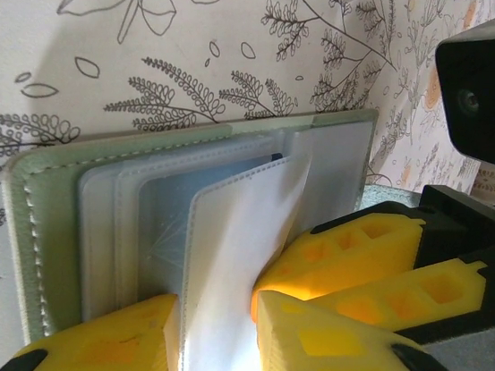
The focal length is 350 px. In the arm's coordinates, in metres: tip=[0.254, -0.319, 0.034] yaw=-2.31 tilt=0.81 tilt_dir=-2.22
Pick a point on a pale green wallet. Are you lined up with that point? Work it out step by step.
Pale green wallet: pixel (39, 235)
Where the gripper would land if it went straight down: (202, 298)
Gap right in the picture ≈ -0.035 m
Gap up in the picture ≈ 0.031 m
Picture right, in the arm's axes = (cos(yaw), sin(yaw)) = (cos(-2.31), sin(-2.31)) = (-0.674, -0.739)
Picture up, in the arm's axes = (-sin(yaw), cos(yaw)) = (0.739, -0.674)
Move = gap right × picture right + gap up × picture up = -0.035 × (-0.674, -0.739) + 0.031 × (0.739, -0.674) = (0.046, 0.005) m
Goal = tip + move = (0.254, -0.319) + (0.046, 0.005) = (0.300, -0.314) m
Length of the move = √(0.046² + 0.005²) = 0.046 m
Lined up (within 0.02 m)? 0.046 ≥ 0.02, so no
